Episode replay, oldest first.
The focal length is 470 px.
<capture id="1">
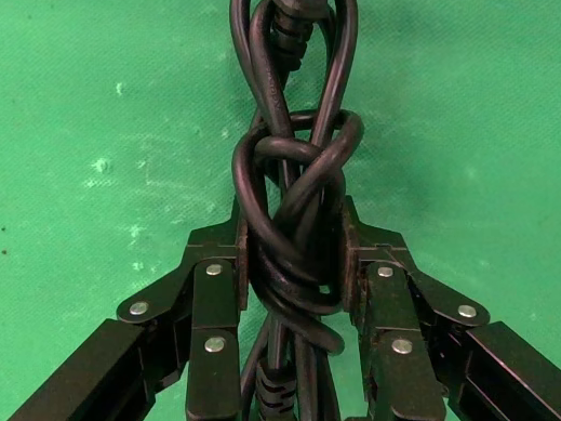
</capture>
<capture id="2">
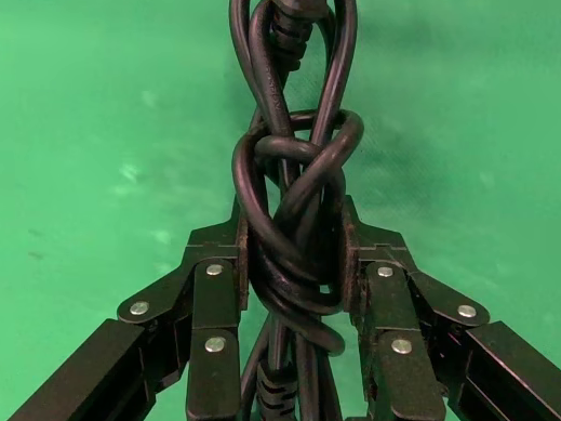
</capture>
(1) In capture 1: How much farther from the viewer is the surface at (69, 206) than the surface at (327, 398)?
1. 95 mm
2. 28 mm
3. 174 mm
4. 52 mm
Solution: 2
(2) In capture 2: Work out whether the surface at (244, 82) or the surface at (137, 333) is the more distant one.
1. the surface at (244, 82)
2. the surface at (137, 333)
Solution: 1
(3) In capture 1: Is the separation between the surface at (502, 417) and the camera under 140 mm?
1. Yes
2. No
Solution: 1
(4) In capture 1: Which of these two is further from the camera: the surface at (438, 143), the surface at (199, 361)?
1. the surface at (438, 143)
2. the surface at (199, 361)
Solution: 1
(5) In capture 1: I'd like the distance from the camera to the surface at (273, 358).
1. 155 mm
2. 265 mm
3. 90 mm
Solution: 1
